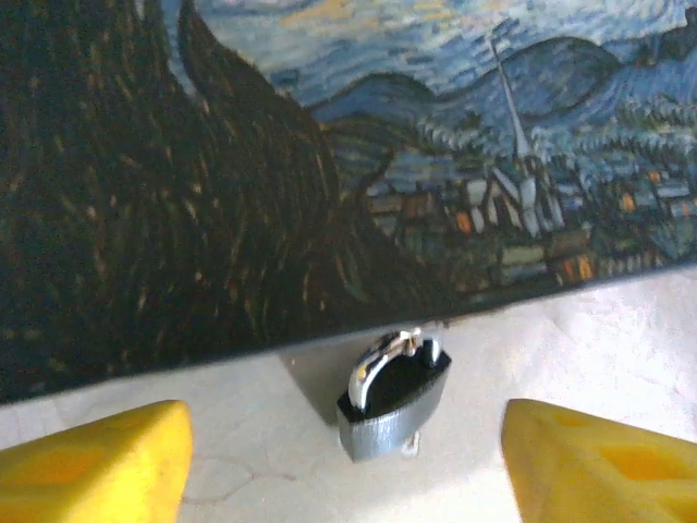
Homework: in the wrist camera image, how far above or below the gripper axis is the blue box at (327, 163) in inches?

2.3 inches up.

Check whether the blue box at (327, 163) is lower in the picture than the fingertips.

No.

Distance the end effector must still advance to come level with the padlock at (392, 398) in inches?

0.4 inches.

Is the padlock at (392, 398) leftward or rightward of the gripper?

Right.

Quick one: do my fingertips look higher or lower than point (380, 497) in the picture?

Higher.

